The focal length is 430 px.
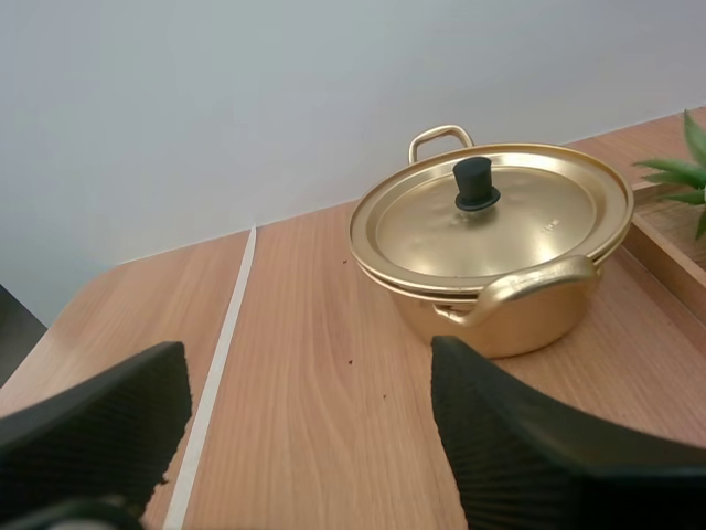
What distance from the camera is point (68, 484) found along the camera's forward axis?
7.2 cm

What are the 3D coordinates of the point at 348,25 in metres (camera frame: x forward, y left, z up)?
(0.388, 0.012, 0.217)

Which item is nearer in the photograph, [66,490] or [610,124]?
[66,490]

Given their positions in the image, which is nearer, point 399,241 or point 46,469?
point 46,469

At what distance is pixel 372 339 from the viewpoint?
0.305 meters

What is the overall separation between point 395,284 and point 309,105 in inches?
10.39

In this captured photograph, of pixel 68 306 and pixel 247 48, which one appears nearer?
pixel 247 48

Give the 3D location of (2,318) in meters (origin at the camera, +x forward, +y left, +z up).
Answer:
(0.555, 0.468, -0.072)

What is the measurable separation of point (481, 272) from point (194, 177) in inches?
14.03

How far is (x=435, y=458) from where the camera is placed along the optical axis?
0.726 feet

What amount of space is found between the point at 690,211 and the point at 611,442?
0.329 m

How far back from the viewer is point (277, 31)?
387mm

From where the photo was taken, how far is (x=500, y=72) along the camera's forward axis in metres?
0.418

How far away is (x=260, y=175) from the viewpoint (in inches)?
18.42

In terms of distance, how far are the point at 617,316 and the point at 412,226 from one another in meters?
0.139

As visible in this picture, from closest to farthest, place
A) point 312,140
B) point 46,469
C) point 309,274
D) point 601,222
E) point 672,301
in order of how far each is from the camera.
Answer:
point 46,469 → point 601,222 → point 672,301 → point 309,274 → point 312,140

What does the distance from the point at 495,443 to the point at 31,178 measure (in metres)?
0.546

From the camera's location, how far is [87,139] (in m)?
0.433

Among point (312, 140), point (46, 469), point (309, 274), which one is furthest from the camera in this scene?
point (312, 140)

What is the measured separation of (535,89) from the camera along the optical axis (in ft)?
1.411

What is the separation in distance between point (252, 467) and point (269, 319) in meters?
0.132

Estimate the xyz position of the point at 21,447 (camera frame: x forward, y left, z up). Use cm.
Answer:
(6.3, 5.0, -2.7)

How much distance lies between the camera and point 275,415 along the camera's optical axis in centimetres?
27.0
